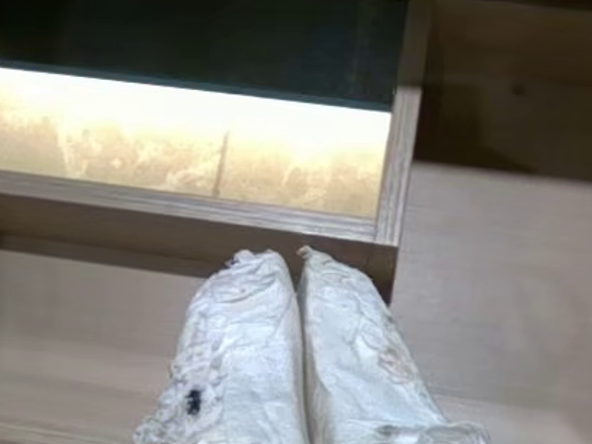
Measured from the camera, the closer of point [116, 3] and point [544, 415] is point [544, 415].
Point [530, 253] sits 78.6 centimeters from the camera.
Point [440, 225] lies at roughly 79.5 centimeters from the camera.
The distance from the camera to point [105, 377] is 75.7 centimeters.
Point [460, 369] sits 75.7 centimeters from the camera.
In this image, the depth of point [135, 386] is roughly 75.7 centimeters.
